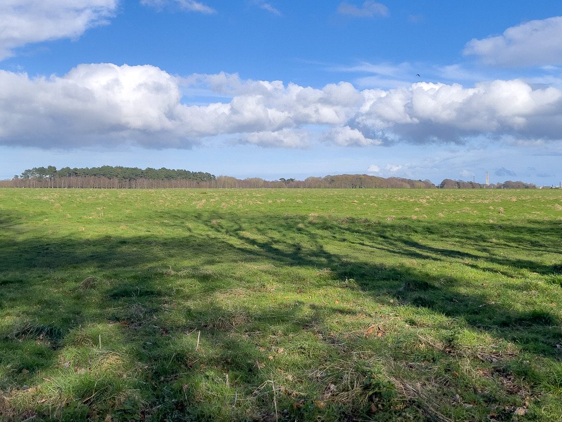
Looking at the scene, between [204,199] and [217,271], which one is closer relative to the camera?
[217,271]

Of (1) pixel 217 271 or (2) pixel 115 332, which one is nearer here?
(2) pixel 115 332

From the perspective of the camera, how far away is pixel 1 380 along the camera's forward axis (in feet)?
22.4

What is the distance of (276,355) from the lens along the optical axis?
7.80m

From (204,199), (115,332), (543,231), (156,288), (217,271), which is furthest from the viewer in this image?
(204,199)

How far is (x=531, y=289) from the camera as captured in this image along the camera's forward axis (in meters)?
11.7

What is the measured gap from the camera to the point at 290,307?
10.8 meters

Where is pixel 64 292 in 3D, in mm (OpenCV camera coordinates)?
(-5778, 2187, 12601)

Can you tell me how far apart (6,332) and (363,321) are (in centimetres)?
700

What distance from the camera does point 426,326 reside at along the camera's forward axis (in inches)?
358

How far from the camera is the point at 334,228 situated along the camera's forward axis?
1332 inches

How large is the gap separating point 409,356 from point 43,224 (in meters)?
33.1

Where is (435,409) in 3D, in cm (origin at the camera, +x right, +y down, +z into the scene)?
(197, 253, 594)

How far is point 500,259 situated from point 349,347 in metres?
12.7

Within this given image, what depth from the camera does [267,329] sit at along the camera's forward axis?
9122 millimetres

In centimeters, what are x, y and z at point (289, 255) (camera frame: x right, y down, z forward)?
(41, 204, 2131)

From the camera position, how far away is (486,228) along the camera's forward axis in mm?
32143

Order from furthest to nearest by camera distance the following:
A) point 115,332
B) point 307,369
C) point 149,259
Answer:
point 149,259 → point 115,332 → point 307,369

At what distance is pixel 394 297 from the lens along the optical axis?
38.1ft

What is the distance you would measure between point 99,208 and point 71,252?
27.8 metres

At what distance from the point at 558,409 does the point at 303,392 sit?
3253mm

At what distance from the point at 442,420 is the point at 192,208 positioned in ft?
150

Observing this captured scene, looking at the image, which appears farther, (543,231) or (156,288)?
(543,231)
